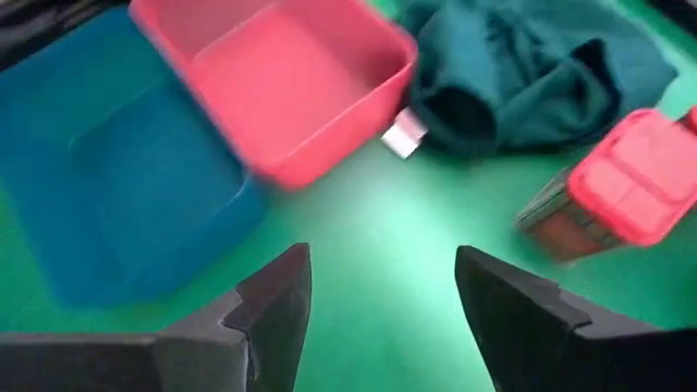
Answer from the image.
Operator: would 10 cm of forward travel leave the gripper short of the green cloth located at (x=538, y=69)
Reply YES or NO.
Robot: YES
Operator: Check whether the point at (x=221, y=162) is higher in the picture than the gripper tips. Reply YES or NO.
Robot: YES
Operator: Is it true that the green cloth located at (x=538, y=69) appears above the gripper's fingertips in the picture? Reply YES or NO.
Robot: YES
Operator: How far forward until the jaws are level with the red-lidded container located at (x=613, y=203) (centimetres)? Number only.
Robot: 6.1
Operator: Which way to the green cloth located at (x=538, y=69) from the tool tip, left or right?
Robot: right
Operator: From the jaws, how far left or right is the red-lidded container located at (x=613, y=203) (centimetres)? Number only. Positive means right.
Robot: 11.4
